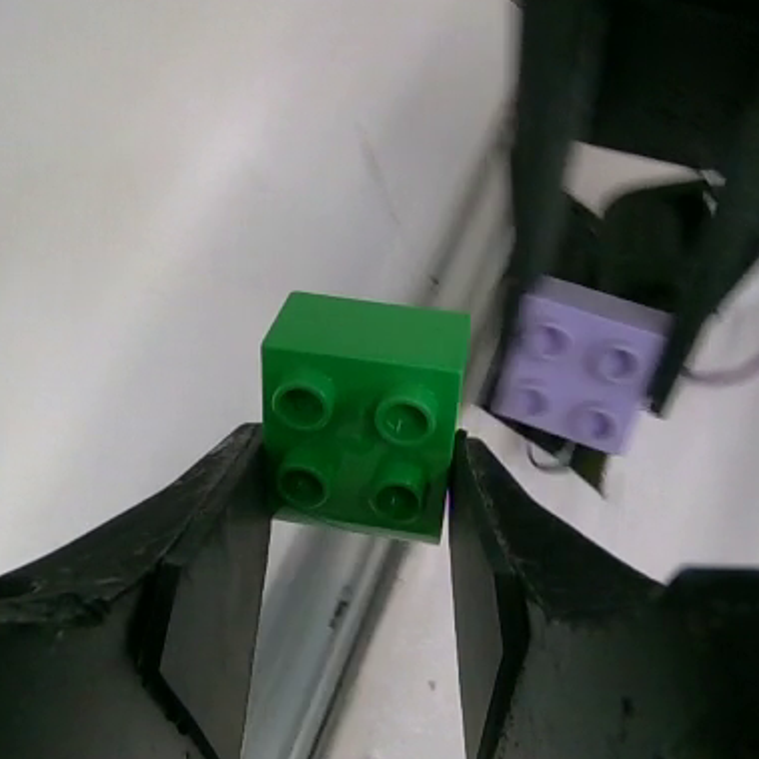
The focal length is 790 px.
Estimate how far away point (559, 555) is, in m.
0.086
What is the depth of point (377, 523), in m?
0.138
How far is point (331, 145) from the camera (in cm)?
53.1
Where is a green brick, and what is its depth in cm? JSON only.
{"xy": [363, 399], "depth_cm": 12.7}
